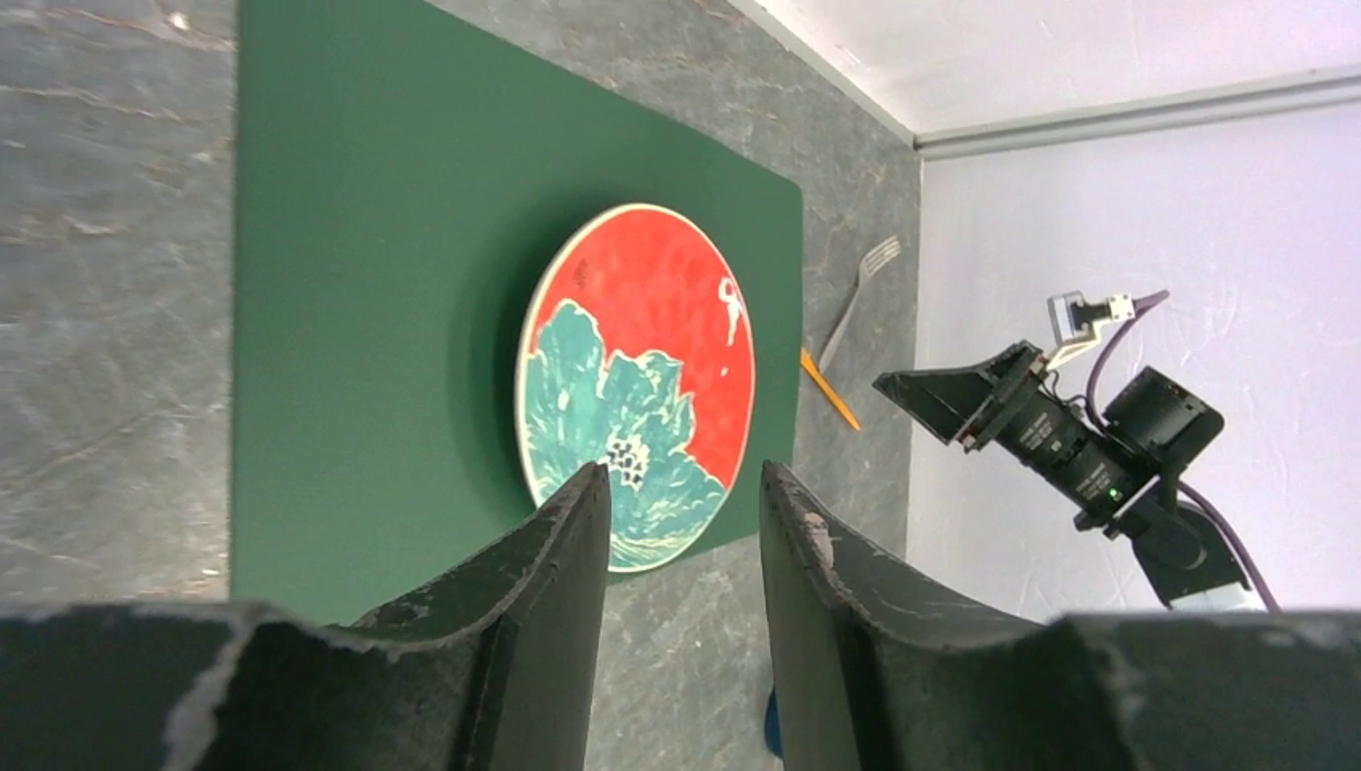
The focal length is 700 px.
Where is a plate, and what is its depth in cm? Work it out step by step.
Location: (636, 362)
Endpoints: (635, 204), (635, 571)
Apparent span = 571 - 204 = 367 px
Actual span ≈ 21.2 cm
Distance = focal length * actual span / apparent span = 700 * 21.2 / 367 = 40.4 cm
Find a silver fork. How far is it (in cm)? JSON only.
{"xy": [881, 256], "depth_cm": 76.4}
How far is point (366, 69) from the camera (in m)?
0.292
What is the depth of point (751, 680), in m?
0.586
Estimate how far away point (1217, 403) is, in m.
0.736
